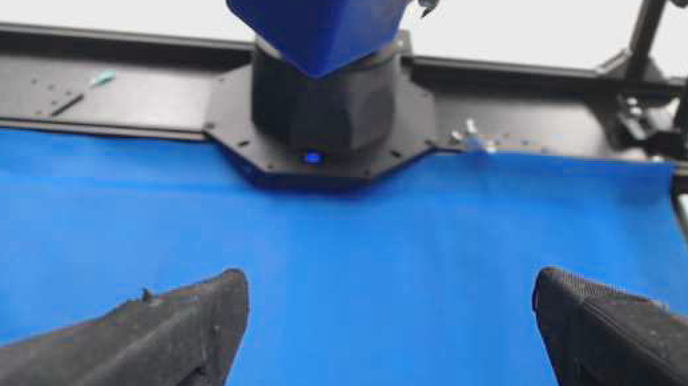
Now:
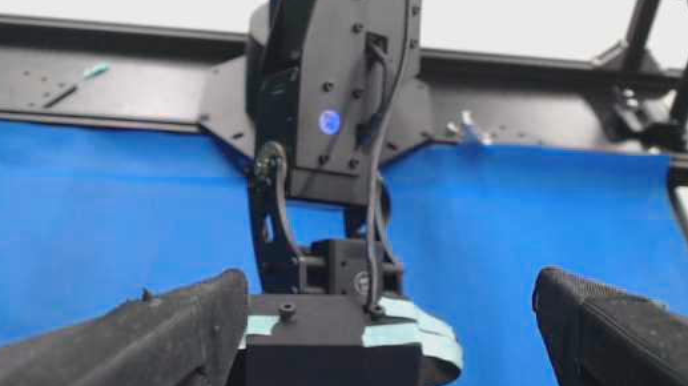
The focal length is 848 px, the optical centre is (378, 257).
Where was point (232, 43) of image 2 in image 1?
[238, 51]
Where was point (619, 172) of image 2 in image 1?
[622, 180]
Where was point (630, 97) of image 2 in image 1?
[633, 106]
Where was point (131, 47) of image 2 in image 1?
[137, 55]
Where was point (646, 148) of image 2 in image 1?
[649, 156]
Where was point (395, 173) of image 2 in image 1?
[399, 181]
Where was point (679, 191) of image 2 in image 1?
[682, 199]
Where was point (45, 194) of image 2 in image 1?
[52, 202]
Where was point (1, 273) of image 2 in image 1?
[9, 279]
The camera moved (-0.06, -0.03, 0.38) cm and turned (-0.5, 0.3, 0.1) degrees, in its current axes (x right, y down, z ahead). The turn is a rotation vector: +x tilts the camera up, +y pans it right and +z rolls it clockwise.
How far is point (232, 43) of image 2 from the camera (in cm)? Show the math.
Same point in image 1: (238, 51)
Lens distortion: small
Without the rotation = (238, 51) rotated by (0.5, -0.3, -0.1) degrees = (233, 43)
Disparity in x = 233 - 232 = 1 px, too small to triangulate
Depth by eye ≈ 81.4 cm
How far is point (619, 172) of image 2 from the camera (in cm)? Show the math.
Same point in image 1: (622, 180)
Lens distortion: small
Without the rotation = (622, 180) rotated by (0.5, -0.3, -0.1) degrees = (617, 172)
Disparity in x = 617 - 619 = -2 px, too small to triangulate
Depth by eye ≈ 71.2 cm
